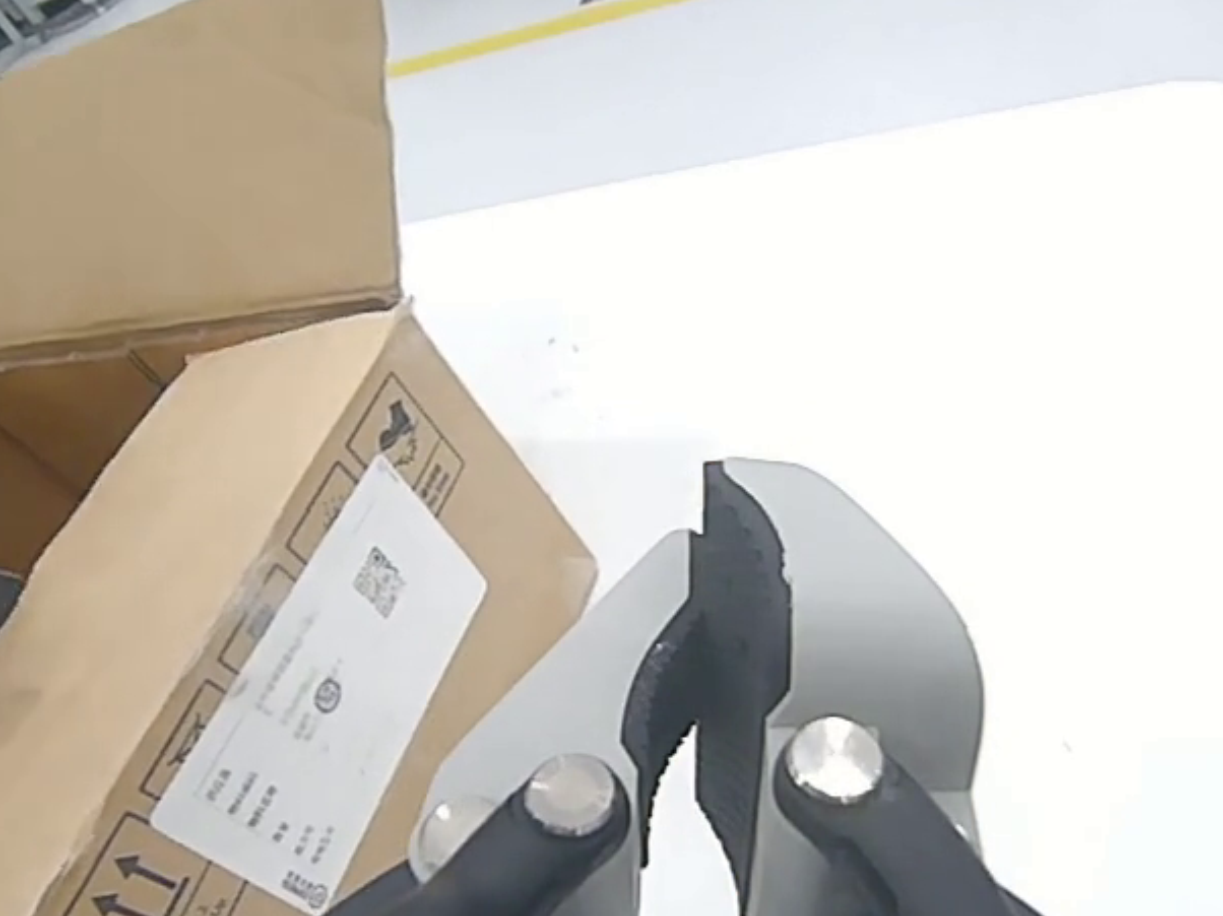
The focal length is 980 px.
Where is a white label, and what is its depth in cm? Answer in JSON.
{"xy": [277, 795], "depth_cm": 28.2}
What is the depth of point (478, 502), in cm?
36.3
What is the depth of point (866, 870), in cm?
7.9
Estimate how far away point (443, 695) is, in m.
0.35
